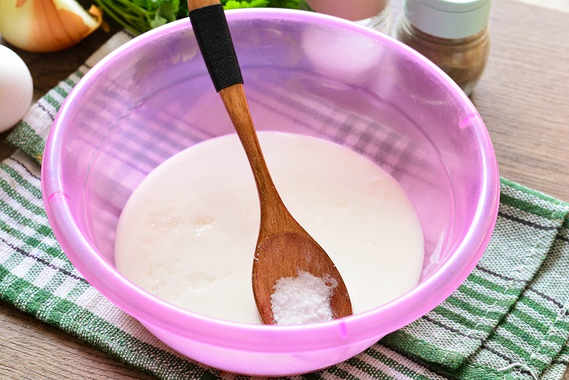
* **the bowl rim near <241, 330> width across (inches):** 7.2
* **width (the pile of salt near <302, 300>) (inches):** 1.3
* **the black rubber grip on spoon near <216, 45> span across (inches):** 0.6
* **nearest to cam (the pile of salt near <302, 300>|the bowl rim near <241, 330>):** bowl rim
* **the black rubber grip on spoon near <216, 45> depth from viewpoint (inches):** 19.9
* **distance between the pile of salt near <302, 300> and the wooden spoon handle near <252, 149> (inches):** 3.1
